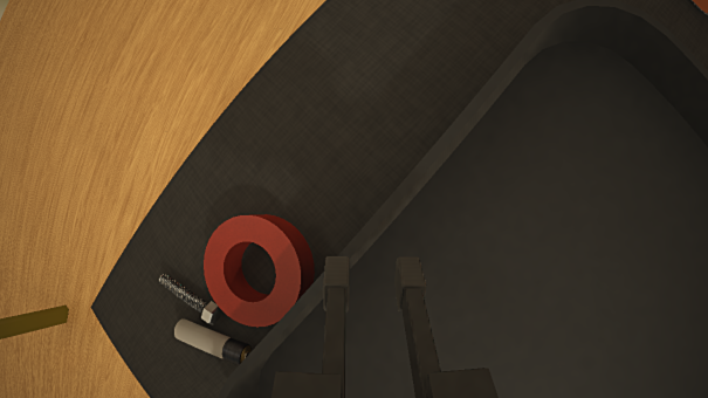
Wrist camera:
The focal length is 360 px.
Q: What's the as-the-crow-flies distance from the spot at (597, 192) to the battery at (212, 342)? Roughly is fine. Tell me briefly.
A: From the spot at (597, 192) to the battery at (212, 342) it is 0.23 meters.
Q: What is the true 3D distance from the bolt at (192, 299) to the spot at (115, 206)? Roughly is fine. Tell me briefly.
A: The real-world distance between the bolt at (192, 299) and the spot at (115, 206) is approximately 1.60 meters.
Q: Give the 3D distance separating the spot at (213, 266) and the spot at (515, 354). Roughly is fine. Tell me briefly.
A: The distance separating the spot at (213, 266) and the spot at (515, 354) is roughly 0.17 meters.
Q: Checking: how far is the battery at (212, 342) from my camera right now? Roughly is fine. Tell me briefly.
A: The z-distance from the camera to the battery at (212, 342) is 0.19 meters.
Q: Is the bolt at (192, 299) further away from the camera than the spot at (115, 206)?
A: no
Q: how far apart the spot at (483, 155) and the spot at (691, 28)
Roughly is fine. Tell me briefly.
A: The Euclidean distance from the spot at (483, 155) to the spot at (691, 28) measures 0.17 meters.
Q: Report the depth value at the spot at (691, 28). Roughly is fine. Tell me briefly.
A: The spot at (691, 28) lies at roughly 0.14 meters from the camera.
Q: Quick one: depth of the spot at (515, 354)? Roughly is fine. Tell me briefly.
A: The depth of the spot at (515, 354) is 0.16 meters.
